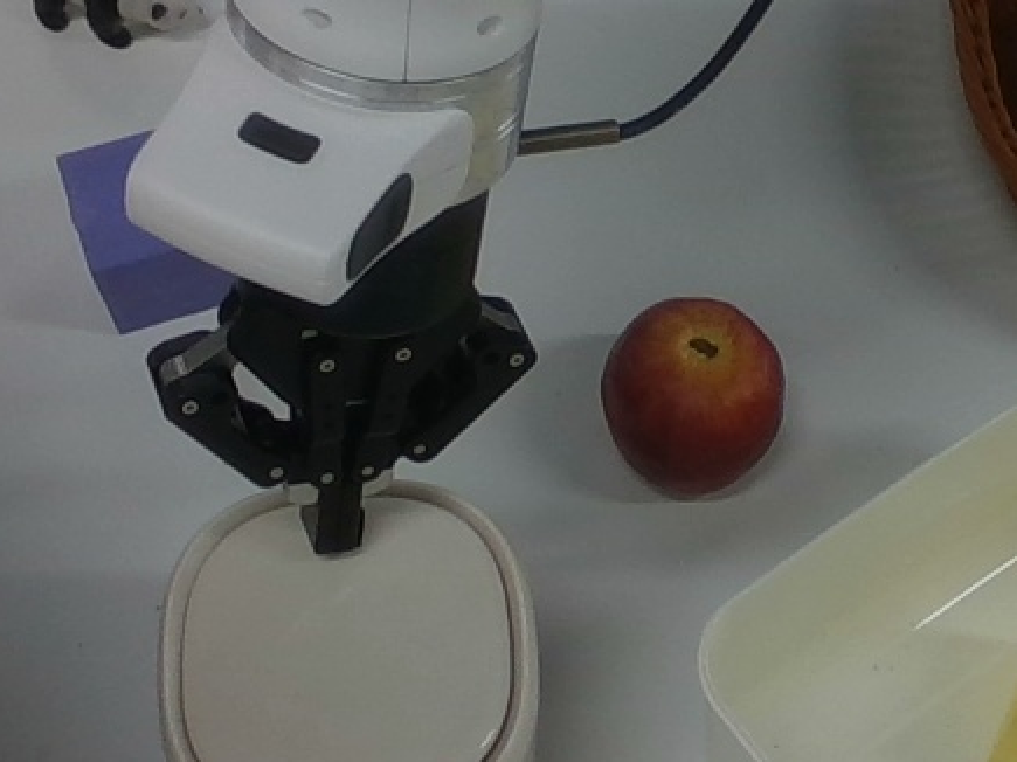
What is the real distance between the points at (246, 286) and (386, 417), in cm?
7.4
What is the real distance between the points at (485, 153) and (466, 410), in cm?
13.8
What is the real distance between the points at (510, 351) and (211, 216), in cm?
16.8
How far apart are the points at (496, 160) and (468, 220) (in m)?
0.027
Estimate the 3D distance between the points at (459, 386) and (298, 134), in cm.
16.4
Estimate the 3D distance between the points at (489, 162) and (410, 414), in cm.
14.6
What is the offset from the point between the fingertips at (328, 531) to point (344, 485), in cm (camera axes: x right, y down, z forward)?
1.0, -1.7, -3.0
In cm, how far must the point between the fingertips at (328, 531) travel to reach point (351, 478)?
3.7
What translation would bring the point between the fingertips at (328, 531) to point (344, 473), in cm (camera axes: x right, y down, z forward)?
1.0, -2.1, -2.9
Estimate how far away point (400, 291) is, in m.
0.615
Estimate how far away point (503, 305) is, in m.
0.703
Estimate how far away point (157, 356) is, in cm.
66.0
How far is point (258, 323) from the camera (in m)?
0.641
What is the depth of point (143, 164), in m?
0.546
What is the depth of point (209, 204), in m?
0.540
